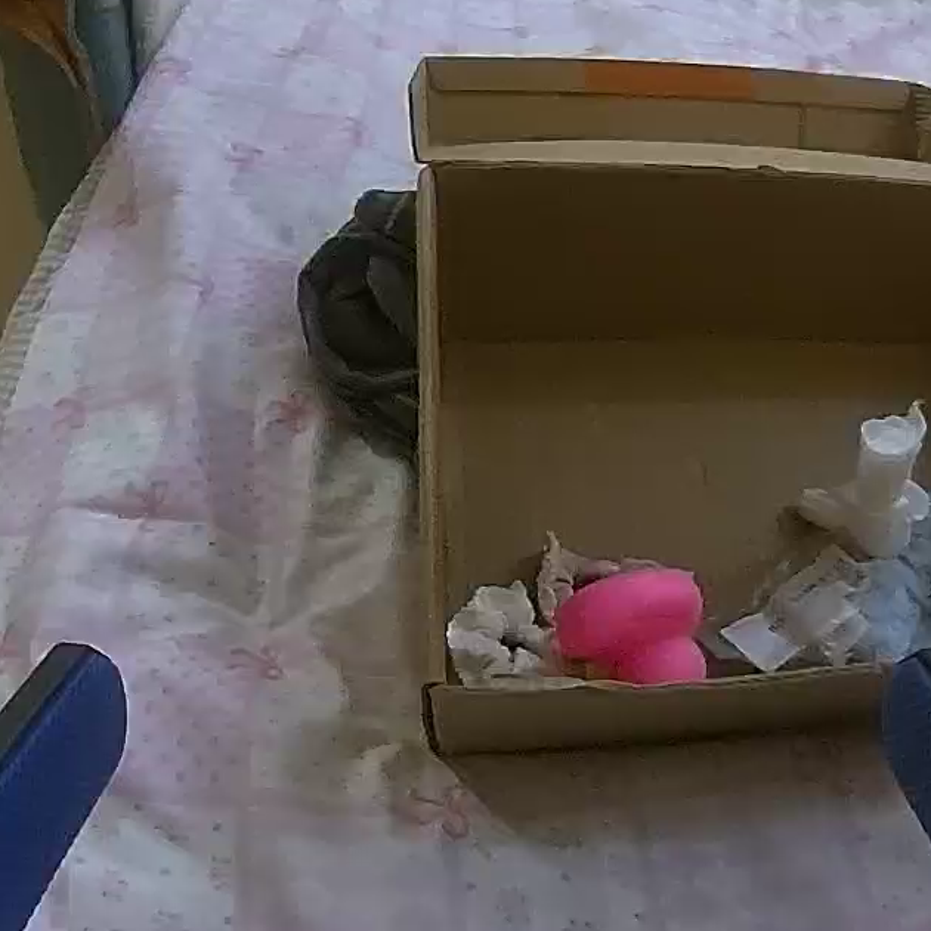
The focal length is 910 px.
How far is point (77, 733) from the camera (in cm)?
9.2
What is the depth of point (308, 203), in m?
0.53
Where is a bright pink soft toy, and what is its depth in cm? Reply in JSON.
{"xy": [633, 621], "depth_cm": 26.5}
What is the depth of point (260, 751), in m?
0.28
